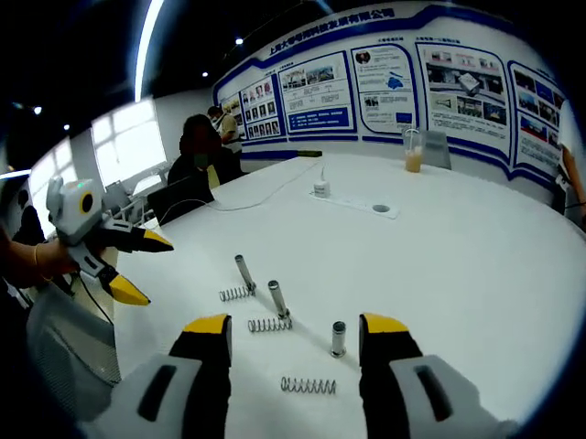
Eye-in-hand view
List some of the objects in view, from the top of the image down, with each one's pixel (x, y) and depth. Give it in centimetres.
1. gray chair: [436, 150]; 119.0 cm
2. silver metal cylinder: [240, 261]; 24.3 cm
3. silver metal cylinder: [274, 286]; 19.3 cm
4. metal spring: [241, 292]; 26.4 cm
5. metal spring: [271, 325]; 21.2 cm
6. silver metal cylinder: [339, 328]; 13.9 cm
7. metal spring: [287, 384]; 14.1 cm

